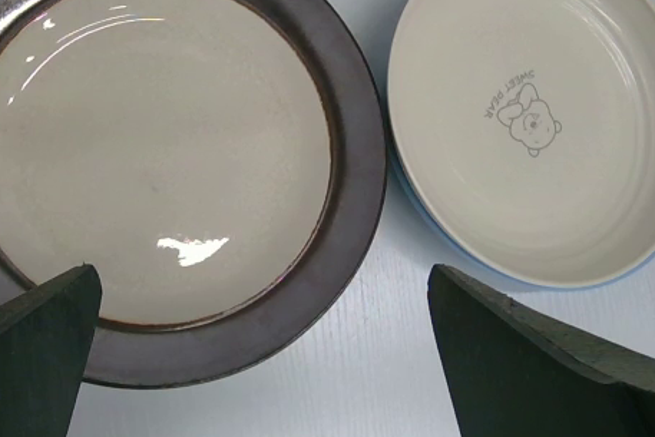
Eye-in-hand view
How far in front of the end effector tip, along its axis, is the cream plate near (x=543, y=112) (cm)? 18.0 centimetres ahead.
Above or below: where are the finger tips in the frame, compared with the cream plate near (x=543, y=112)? In the frame, the finger tips are below the cream plate near (x=543, y=112).
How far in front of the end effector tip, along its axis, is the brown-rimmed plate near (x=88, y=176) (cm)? 10.4 centimetres ahead.
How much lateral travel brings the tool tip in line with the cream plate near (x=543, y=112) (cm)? Maybe 16.7 centimetres to the right.
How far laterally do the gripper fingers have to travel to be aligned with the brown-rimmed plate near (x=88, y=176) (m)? Best guess: 0.086 metres to the left.
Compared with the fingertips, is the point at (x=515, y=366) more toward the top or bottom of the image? The point at (x=515, y=366) is closer to the bottom edge than the fingertips.
